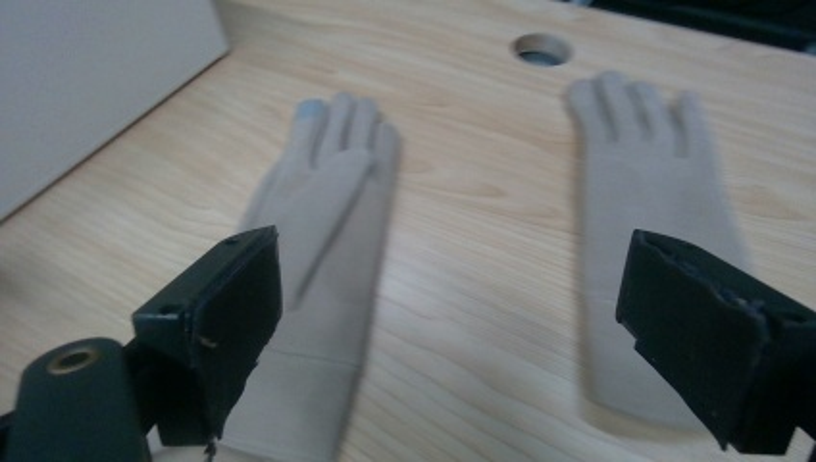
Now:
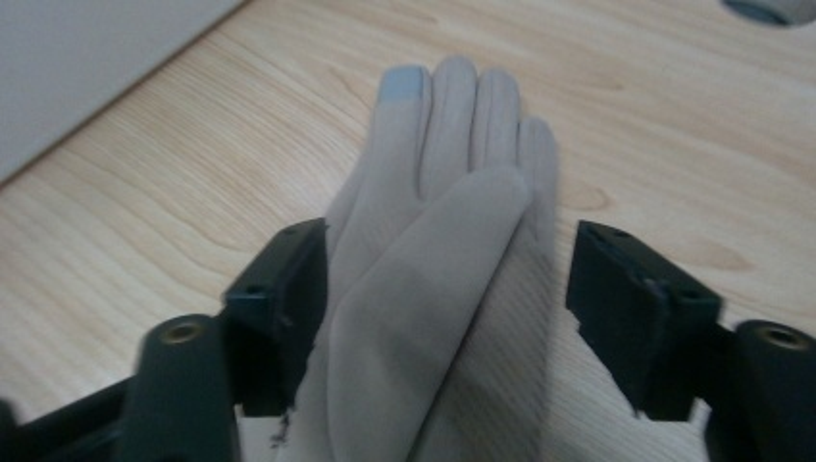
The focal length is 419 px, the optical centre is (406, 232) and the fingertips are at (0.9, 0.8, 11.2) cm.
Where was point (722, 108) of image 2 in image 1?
[505, 113]
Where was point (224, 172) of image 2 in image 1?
[198, 168]
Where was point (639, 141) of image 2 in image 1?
[453, 134]
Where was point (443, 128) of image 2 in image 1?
[332, 132]
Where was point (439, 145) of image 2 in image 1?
[327, 141]
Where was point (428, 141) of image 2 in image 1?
[323, 141]
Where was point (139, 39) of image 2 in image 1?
[139, 93]
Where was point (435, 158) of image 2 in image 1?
[324, 148]
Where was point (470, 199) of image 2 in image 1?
[337, 165]
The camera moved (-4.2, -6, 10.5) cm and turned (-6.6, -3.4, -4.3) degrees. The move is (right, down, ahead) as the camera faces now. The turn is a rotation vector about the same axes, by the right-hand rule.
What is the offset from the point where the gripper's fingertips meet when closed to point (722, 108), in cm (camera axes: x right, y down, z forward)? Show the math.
Same point in image 1: (505, 113)
Lens distortion: small
Without the rotation = (505, 113) rotated by (6.6, 3.4, 4.3) degrees = (547, 66)
Parallax in x = 547 - 722 = -175 px
Pixels from centre = 547 - 406 = 141 px
Depth = (focal length * move right - pixels from centre * move ahead) / parallax = (419 * (-4.2) - 141 * 10.5) / (-175) = (-1759.8 - 1480.5) / (-175) = -3240.3 / (-175) = 18.5 cm
Right of the camera = (x - centre x) * depth / focal length = (722 - 406) * 18.5 / 419 = 14.0 cm
Down from the camera = (y - centre y) * depth / focal length = (108 - 232) * 18.5 / 419 = -5.5 cm
From the fingertips = (right, down, depth) - fingertips = (14.0, -5.5, 18.5) - (0.9, 0.8, 11.2) = (13.1, -6.3, 7.3) cm
Between the fingers? no
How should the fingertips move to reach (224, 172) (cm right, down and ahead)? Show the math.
Same point in image 1: (198, 168)
Lens distortion: small
Without the rotation = (198, 168) rotated by (6.6, 3.4, 4.3) degrees = (230, 105)
Parallax in y = 105 - 172 = -67 px
Pixels from centre = 105 - 232 = -127 px
Depth = (focal length * move down - pixels from centre * move ahead) / parallax = (419 * (-6) - (-127) * 10.5) / (-67) = (-2514 - (-1333.5)) / (-67) = -1180.5 / (-67) = 17.6 cm
Right of the camera = (x - centre x) * depth / focal length = (224 - 406) * 17.6 / 419 = -7.6 cm
Down from the camera = (y - centre y) * depth / focal length = (172 - 232) * 17.6 / 419 = -2.5 cm
From the fingertips = (right, down, depth) - fingertips = (-7.6, -2.5, 17.6) - (0.9, 0.8, 11.2) = (-8.5, -3.3, 6.4) cm
Between the fingers? no
